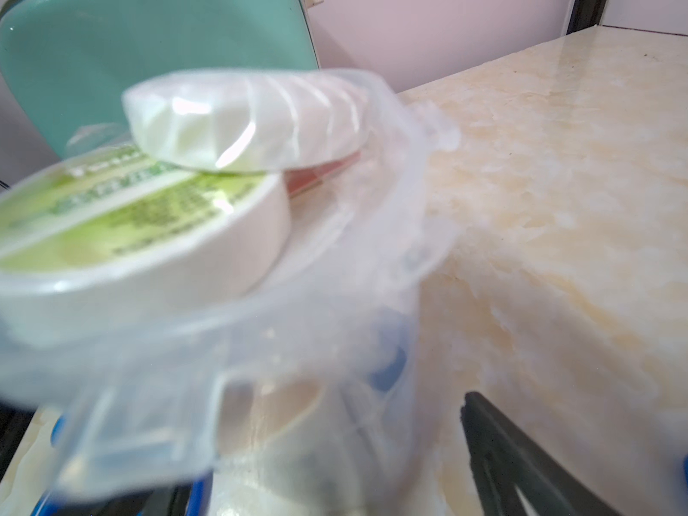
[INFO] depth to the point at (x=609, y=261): 18.0 centimetres
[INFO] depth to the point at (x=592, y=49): 38.5 centimetres
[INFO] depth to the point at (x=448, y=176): 26.6 centimetres
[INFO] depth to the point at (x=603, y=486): 11.8 centimetres
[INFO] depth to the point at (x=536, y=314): 16.7 centimetres
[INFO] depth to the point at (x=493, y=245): 20.5 centimetres
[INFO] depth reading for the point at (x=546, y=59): 39.6 centimetres
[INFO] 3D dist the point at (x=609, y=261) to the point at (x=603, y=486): 11.7 centimetres
